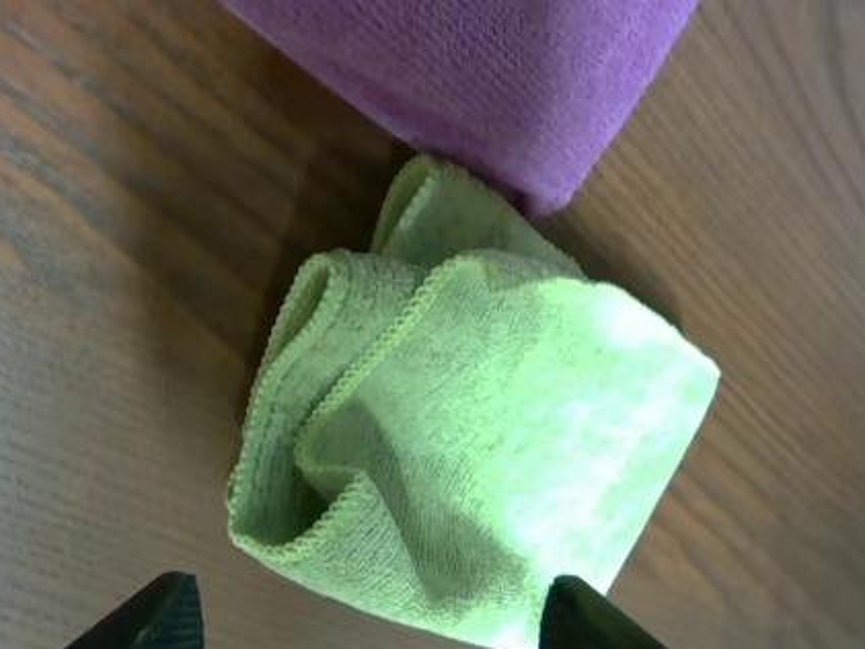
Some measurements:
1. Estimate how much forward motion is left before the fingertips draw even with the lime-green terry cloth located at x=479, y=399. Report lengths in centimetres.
9.4
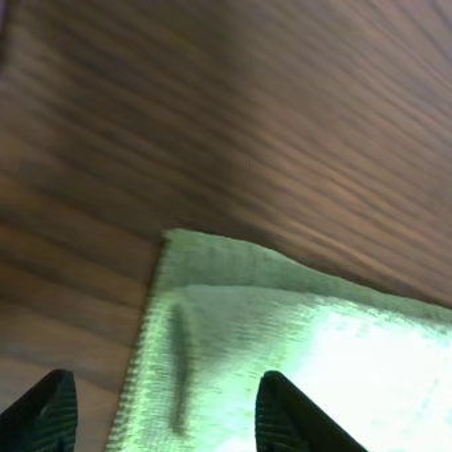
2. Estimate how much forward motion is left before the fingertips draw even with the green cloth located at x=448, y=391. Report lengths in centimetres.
8.4
